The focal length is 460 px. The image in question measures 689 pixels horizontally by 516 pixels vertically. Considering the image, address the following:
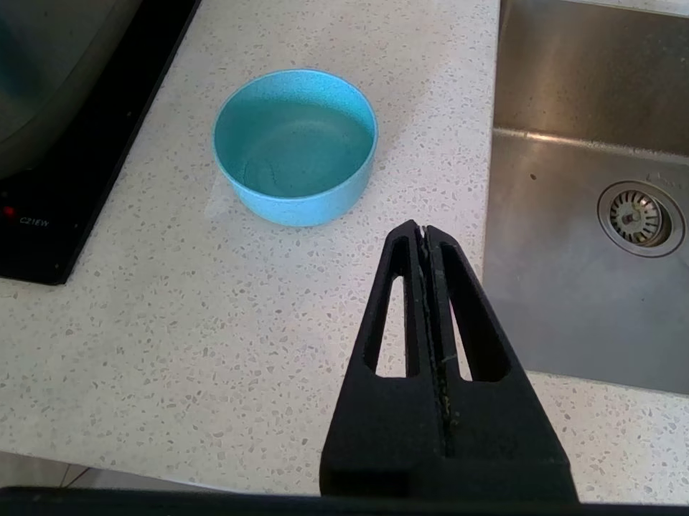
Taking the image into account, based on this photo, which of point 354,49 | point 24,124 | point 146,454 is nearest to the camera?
point 146,454

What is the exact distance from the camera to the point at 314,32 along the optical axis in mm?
412

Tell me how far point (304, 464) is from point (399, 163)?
0.214 m

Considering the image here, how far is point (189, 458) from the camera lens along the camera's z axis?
0.888 feet

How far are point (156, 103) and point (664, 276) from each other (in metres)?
0.488

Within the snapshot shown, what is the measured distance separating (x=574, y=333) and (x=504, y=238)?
11.2cm

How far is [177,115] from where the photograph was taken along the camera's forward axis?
0.385m

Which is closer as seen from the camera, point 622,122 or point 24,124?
point 24,124

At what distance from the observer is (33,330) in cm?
31.4

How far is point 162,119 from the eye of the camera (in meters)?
0.385

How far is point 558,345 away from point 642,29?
294mm

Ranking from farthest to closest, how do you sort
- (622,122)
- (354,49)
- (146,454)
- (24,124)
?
(622,122)
(354,49)
(24,124)
(146,454)

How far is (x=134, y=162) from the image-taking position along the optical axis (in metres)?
0.369

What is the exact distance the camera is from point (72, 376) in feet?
0.978

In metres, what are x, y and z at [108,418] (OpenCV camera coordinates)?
(-0.139, 0.095, 0.285)

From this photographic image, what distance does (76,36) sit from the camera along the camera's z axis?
0.352 meters

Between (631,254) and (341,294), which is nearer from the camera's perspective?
(341,294)

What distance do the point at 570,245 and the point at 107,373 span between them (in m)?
0.410

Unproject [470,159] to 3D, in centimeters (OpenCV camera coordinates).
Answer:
(9.5, -7.4, 34.3)

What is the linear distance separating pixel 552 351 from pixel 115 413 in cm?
34.2

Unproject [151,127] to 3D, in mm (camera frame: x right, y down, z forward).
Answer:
(-153, -105, 382)

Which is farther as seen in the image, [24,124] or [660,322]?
[660,322]

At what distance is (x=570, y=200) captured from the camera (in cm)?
47.0
